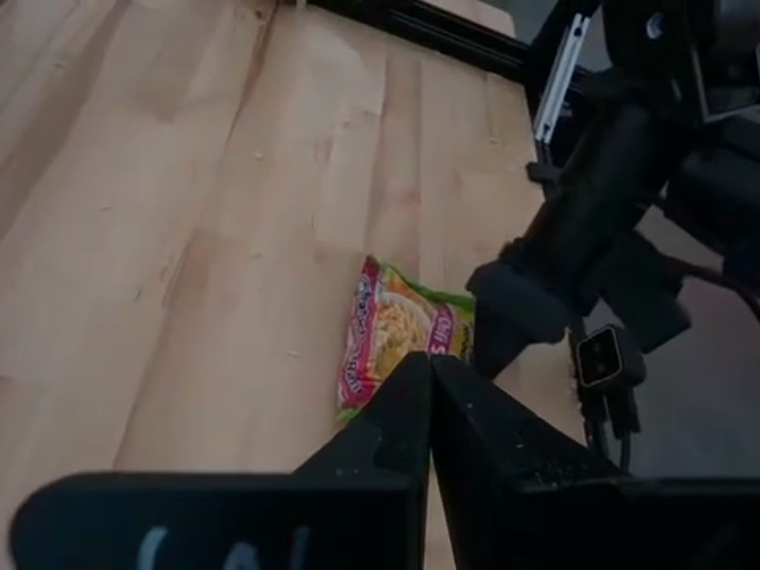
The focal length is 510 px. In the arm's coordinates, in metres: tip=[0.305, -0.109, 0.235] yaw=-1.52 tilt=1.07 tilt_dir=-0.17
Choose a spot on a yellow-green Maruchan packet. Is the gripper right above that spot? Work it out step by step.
Yellow-green Maruchan packet: at (407, 317)
Going straight down, the gripper lands: below the picture
Error right in the picture ≈ 0.086 m
Error up in the picture ≈ 0.178 m
Picture right, in the arm's axes = (cos(yaw), sin(yaw)) = (cos(-1.52), sin(-1.52)) = (0.051, -0.999)
Picture up, in the arm's axes = (-sin(yaw), cos(yaw)) = (0.999, 0.051)
Move = error right × picture right + error up × picture up = 0.086 × (0.051, -0.999) + 0.178 × (0.999, 0.051) = (0.182, -0.077) m
Target = tip + move = (0.305, -0.109) + (0.182, -0.077) = (0.487, -0.186) m
Length of the move = √(0.182² + (-0.077)²) = 0.198 m
Lined up (within 0.02 m)? 0.198 ≥ 0.02, so no
